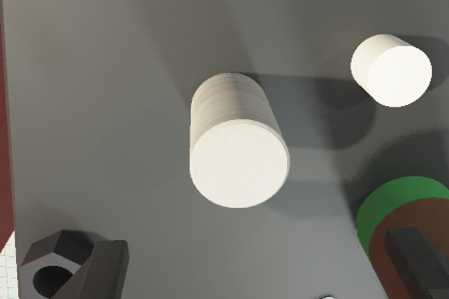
(1) After going 4 centimetres forward, am I still short of the nut at pixel [51, 253]? (Y/N)
Solution: N
(2) How would you describe where the spot at pixel [289, 251] is, relative to the fingers, on all three gripper axes? Spell it out.
Solution: Right by two centimetres, down by four centimetres, forward by four centimetres
(3) Right or left: which way to slide the gripper toward the bottle at pixel [440, 230]?
Solution: Right
(4) What would it take, sideways and vertically, for the arm to point at the cylinder at pixel [236, 143]? Spell it out.
Solution: Left by one centimetre, up by three centimetres
(5) Does the cap at pixel [391, 70] appear on the left or right relative to the tool tip?
Solution: Right
(6) Robot, is the spot at pixel [24, 47] under 20 centimetres from your finger tips? (Y/N)
Solution: Y
(7) Ignoring left-right and up-down, how far ahead of the fingers along the gripper's pointing direction is the bottle at pixel [440, 230]? Spell it out.
Solution: One centimetre
